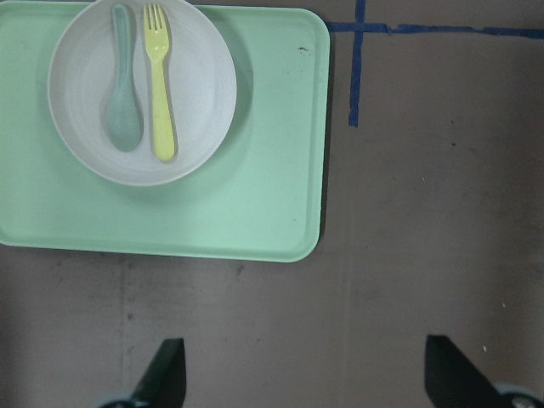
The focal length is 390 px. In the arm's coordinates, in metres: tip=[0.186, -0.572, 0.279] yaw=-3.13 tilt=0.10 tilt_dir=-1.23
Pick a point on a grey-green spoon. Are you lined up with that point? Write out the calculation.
Grey-green spoon: pixel (123, 112)
Where the gripper would land: (295, 256)
Error right in the image ≈ -0.182 m
Error up in the image ≈ 0.159 m
Image right, in the arm's axes = (cos(yaw), sin(yaw)) = (cos(-3.13), sin(-3.13)) = (-1.000, -0.012)
Image up, in the arm's axes = (-sin(yaw), cos(yaw)) = (0.012, -1.000)
Move = error right * image right + error up * image up = -0.182 * (-1.000, -0.012) + 0.159 * (0.012, -1.000) = (0.184, -0.157) m
Goal = tip + move = (0.186, -0.572) + (0.184, -0.157) = (0.370, -0.729) m
Distance to move = sqrt(0.184^2 + (-0.157)^2) = 0.242 m
Lined up (within 0.02 m)? 0.242 >= 0.02, so no
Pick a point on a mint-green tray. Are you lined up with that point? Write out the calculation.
Mint-green tray: pixel (250, 204)
Where the gripper would land: (295, 256)
Error right in the image ≈ -0.048 m
Error up in the image ≈ 0.058 m
Image right, in the arm's axes = (cos(yaw), sin(yaw)) = (cos(-3.13), sin(-3.13)) = (-1.000, -0.012)
Image up, in the arm's axes = (-sin(yaw), cos(yaw)) = (0.012, -1.000)
Move = error right * image right + error up * image up = -0.048 * (-1.000, -0.012) + 0.058 * (0.012, -1.000) = (0.049, -0.057) m
Goal = tip + move = (0.186, -0.572) + (0.049, -0.057) = (0.235, -0.629) m
Distance to move = sqrt(0.049^2 + (-0.057)^2) = 0.075 m
Lined up (within 0.02 m)? 0.075 >= 0.02, so no
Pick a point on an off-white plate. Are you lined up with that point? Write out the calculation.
Off-white plate: pixel (199, 67)
Where the gripper would land: (295, 256)
Error right in the image ≈ -0.098 m
Error up in the image ≈ 0.205 m
Image right, in the arm's axes = (cos(yaw), sin(yaw)) = (cos(-3.13), sin(-3.13)) = (-1.000, -0.012)
Image up, in the arm's axes = (-sin(yaw), cos(yaw)) = (0.012, -1.000)
Move = error right * image right + error up * image up = -0.098 * (-1.000, -0.012) + 0.205 * (0.012, -1.000) = (0.100, -0.204) m
Goal = tip + move = (0.186, -0.572) + (0.100, -0.204) = (0.286, -0.776) m
Distance to move = sqrt(0.100^2 + (-0.204)^2) = 0.227 m
Lined up (within 0.02 m)? 0.227 >= 0.02, so no
